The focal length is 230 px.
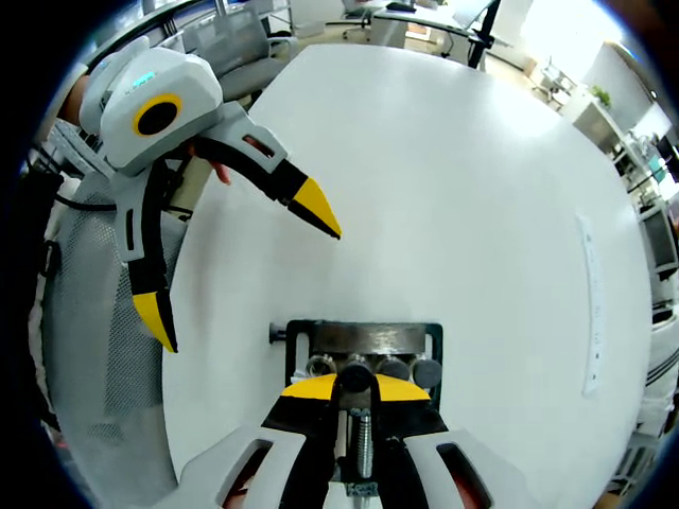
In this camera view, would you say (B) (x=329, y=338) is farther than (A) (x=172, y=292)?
No

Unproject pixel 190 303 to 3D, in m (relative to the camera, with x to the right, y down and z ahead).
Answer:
(-0.171, 0.037, 0.194)

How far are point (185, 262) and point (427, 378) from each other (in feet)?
0.855

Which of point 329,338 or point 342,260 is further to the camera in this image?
point 342,260

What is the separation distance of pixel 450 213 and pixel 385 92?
0.788 ft

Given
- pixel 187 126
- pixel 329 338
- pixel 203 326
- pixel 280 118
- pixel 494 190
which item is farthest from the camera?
pixel 280 118

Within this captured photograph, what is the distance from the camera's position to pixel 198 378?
0.175m

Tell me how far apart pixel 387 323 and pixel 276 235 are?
0.447ft

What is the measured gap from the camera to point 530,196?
9.19 inches

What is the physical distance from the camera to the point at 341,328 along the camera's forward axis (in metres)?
0.152

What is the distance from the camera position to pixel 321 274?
20.4cm

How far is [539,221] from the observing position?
22.3 cm

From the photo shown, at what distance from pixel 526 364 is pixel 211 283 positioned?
35.2cm

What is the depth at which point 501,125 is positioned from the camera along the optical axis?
27.4 centimetres

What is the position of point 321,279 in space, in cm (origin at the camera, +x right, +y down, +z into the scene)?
(-2.6, 1.0, 20.2)

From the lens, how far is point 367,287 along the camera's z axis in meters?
0.201

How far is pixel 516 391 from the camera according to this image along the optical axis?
17.0 centimetres
